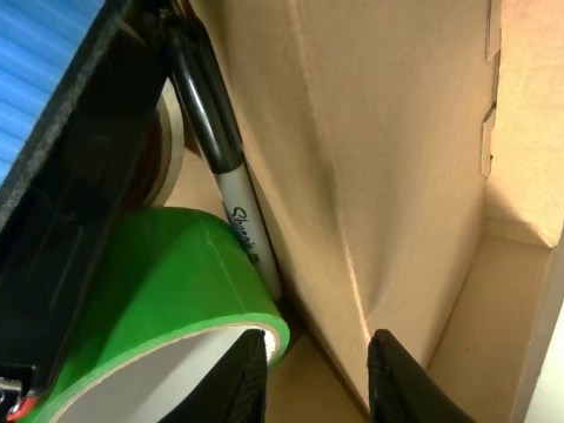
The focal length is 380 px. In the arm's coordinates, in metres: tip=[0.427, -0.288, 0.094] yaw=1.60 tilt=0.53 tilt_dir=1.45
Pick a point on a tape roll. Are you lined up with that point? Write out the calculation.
Tape roll: at (176, 299)
Going straight down, the gripper lands at: (238, 229)
Gap right in the picture ~ -0.028 m
Gap up in the picture ~ 0.000 m
Picture right, in the arm's axes = (cos(yaw), sin(yaw)) = (cos(1.60), sin(1.60)) = (-0.029, 1.000)
Picture up, in the arm's axes = (-sin(yaw), cos(yaw)) = (-1.000, -0.029)
Move = gap right * picture right + gap up * picture up = -0.028 * (-0.029, 1.000) + 0.000 * (-1.000, -0.029) = (0.001, -0.028) m
Goal = tip + move = (0.427, -0.288) + (0.001, -0.028) = (0.428, -0.316) m
Length of the move = sqrt(0.001**2 + (-0.028)**2) = 0.028 m
Lined up (within 0.02 m)? 0.028 >= 0.02, so no
